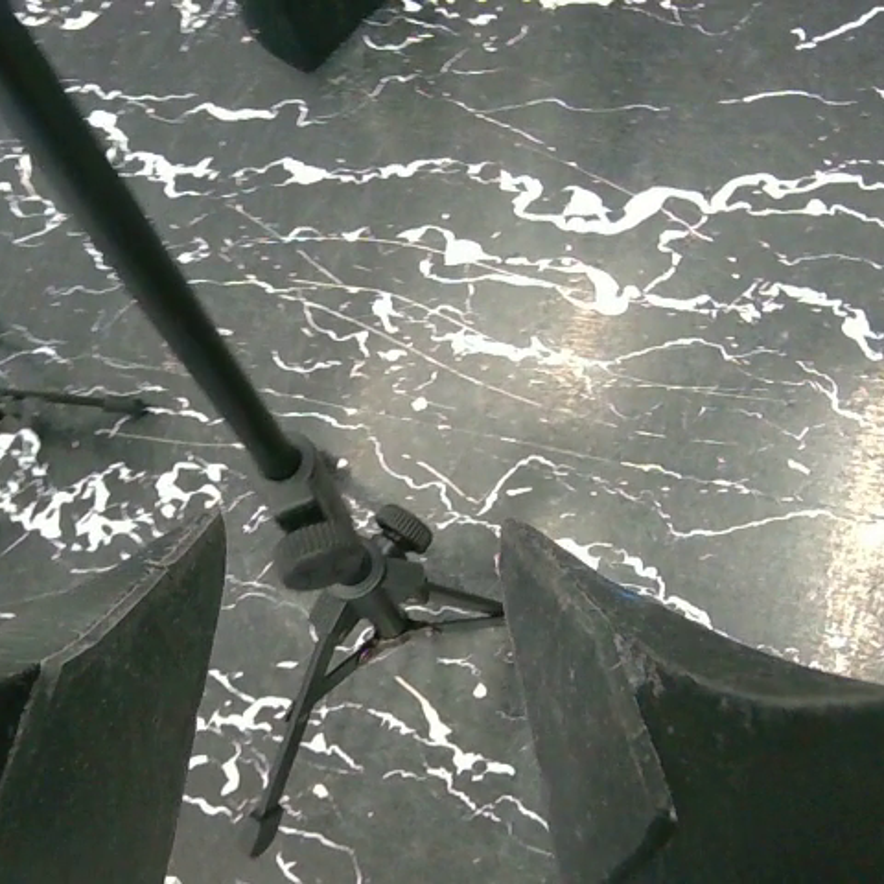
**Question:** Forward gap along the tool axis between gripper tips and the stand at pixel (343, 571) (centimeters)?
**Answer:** 1.1 cm

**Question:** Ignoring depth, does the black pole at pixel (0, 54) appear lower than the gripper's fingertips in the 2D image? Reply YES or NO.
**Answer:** NO

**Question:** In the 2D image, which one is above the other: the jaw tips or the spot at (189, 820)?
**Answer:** the jaw tips

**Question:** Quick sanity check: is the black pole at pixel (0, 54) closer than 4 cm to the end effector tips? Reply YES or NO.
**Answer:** NO

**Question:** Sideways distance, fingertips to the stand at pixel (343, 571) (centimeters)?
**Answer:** 0.5 cm left

